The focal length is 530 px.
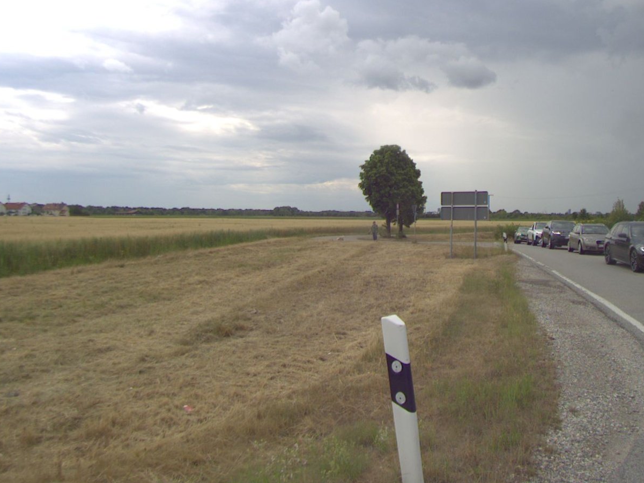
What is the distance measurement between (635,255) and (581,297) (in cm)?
639

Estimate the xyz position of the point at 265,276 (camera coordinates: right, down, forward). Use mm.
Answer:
(-1544, 940, 15024)

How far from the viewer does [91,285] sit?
13.1 m

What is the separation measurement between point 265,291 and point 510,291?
537cm

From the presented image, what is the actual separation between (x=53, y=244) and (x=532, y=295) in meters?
15.5

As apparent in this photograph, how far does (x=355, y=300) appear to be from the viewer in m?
10.4

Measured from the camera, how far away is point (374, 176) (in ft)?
151

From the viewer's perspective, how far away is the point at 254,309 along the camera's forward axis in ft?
30.7

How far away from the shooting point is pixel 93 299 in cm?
1073

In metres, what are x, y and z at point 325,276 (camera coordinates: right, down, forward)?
(0.12, 0.89, 14.51)

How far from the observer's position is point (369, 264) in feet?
64.4

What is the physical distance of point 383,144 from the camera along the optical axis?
158 feet

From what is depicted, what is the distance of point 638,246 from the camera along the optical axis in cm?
1526

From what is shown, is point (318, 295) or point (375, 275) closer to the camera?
point (318, 295)

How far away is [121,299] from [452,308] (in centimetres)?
642

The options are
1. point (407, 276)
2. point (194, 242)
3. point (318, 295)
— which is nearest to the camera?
point (318, 295)

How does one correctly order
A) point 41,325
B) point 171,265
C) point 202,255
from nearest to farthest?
point 41,325
point 171,265
point 202,255

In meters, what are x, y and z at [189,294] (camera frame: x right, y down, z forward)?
(-2.92, 1.11, 12.15)

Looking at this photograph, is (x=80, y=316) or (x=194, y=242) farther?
(x=194, y=242)

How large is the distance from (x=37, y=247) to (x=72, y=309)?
9.00 meters

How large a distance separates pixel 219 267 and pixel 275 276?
3448mm

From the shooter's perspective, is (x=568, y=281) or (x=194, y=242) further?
(x=194, y=242)

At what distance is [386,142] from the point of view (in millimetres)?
47895
